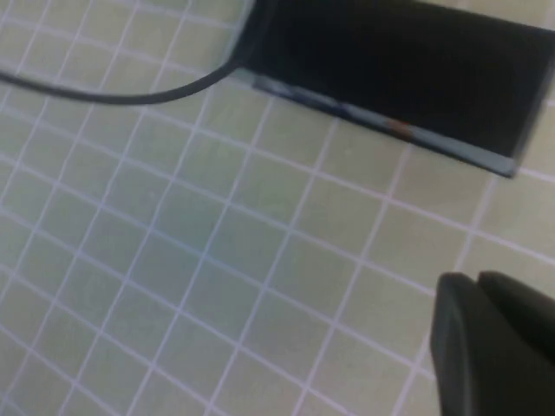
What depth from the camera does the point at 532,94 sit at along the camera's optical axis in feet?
0.841

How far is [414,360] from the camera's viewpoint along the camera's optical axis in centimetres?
28.7

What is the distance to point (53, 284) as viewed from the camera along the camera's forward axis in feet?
1.304

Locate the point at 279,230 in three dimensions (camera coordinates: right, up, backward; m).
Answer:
(0.002, -0.007, -0.329)

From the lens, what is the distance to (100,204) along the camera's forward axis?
0.394 meters

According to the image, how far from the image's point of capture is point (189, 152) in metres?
0.370

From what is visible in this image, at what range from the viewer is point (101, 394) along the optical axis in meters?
0.358

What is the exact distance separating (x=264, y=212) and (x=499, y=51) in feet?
0.523

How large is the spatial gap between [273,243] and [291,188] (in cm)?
3.7

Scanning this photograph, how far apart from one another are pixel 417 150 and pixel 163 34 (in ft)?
0.713

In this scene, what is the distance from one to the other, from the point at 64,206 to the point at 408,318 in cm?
27.1

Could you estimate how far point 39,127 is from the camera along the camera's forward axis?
1.438 feet

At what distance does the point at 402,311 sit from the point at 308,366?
0.063 meters

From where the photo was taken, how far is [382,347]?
0.958 feet

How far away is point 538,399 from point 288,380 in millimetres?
252

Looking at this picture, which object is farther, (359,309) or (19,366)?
(19,366)

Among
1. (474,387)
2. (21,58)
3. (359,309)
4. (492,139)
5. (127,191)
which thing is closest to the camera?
(474,387)

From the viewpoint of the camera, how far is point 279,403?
308 millimetres

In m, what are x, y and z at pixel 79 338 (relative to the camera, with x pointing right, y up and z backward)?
(-0.140, -0.085, -0.377)

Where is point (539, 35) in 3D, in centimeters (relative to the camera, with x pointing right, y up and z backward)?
(13.0, 9.1, -26.2)

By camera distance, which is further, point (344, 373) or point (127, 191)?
point (127, 191)

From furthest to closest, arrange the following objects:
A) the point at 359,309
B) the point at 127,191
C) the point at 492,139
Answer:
the point at 127,191
the point at 359,309
the point at 492,139
